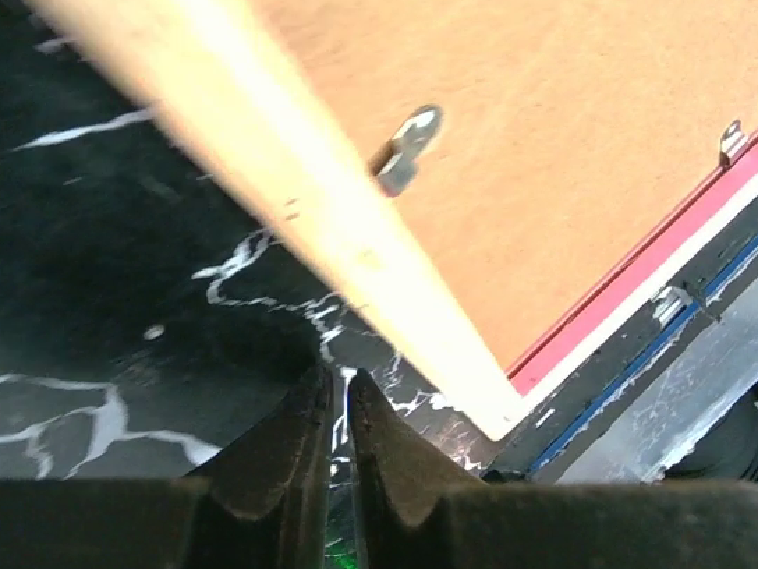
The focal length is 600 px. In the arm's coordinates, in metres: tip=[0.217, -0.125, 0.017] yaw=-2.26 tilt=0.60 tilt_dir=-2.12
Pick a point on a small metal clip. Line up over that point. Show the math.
Small metal clip: pixel (733, 142)
Where the gripper would land: (331, 367)
Error right in the picture: about 0.139 m
Error up in the picture: about 0.024 m
Picture right, in the arm's axes = (cos(yaw), sin(yaw)) = (cos(-2.26), sin(-2.26)) = (-0.636, -0.772)
Picture up, in the arm's axes = (-sin(yaw), cos(yaw)) = (0.772, -0.636)
Move = error right * picture right + error up * picture up = 0.139 * (-0.636, -0.772) + 0.024 * (0.772, -0.636) = (-0.070, -0.123) m
Target = tip + move = (0.217, -0.125) + (-0.070, -0.123) = (0.147, -0.248) m
Distance to move = sqrt((-0.070)^2 + (-0.123)^2) = 0.142 m
Lined up before the move (within 0.02 m)? 0.142 >= 0.02, so no
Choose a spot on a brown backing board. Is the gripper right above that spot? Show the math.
Brown backing board: pixel (590, 66)
Where the gripper would land: (331, 367)
Error right in the picture: about 0.056 m
Error up in the picture: about 0.067 m
Picture right, in the arm's axes = (cos(yaw), sin(yaw)) = (cos(-2.26), sin(-2.26)) = (-0.636, -0.772)
Picture up, in the arm's axes = (-sin(yaw), cos(yaw)) = (0.772, -0.636)
Move = error right * picture right + error up * picture up = 0.056 * (-0.636, -0.772) + 0.067 * (0.772, -0.636) = (0.016, -0.086) m
Target = tip + move = (0.217, -0.125) + (0.016, -0.086) = (0.233, -0.211) m
Distance to move = sqrt(0.016^2 + (-0.086)^2) = 0.087 m
Lined up (within 0.02 m)? 0.087 >= 0.02, so no
